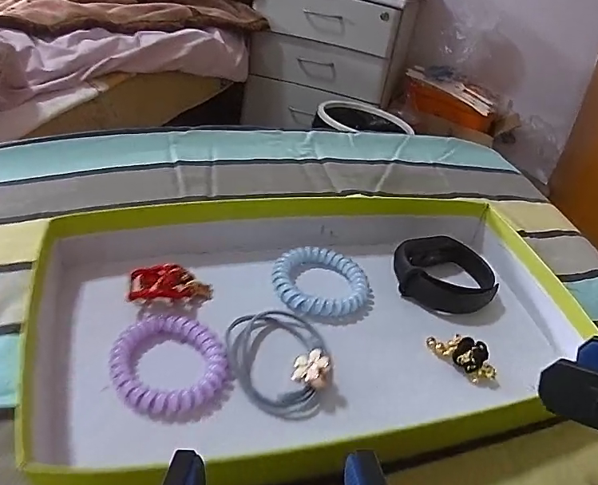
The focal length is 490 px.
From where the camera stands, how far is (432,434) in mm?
177

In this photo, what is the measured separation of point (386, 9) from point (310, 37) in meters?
0.22

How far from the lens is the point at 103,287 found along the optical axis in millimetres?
243

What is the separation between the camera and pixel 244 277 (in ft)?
0.87

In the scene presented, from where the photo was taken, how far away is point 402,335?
24.9 centimetres

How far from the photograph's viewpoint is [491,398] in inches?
8.83

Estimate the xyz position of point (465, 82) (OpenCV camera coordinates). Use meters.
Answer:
(0.555, -0.559, 1.541)

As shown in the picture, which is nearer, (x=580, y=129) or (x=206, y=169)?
(x=206, y=169)

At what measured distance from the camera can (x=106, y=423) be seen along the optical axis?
0.588ft

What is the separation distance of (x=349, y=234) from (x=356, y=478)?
0.703 feet

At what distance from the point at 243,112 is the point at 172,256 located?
122.2 cm

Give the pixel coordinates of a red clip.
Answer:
[166,283]

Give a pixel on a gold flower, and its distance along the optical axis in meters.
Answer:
(312, 368), 0.202 meters

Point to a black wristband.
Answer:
(442, 275)

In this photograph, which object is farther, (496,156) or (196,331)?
(496,156)

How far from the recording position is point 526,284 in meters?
0.29

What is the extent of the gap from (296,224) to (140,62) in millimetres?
816

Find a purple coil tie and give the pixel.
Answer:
(169, 368)

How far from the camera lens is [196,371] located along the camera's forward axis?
209mm

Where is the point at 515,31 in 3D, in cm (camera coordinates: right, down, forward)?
(71.4, -73.7, 143.0)

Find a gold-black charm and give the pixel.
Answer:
(468, 356)

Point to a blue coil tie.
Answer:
(321, 283)

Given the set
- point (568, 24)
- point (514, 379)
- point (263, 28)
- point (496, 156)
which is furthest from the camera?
point (568, 24)
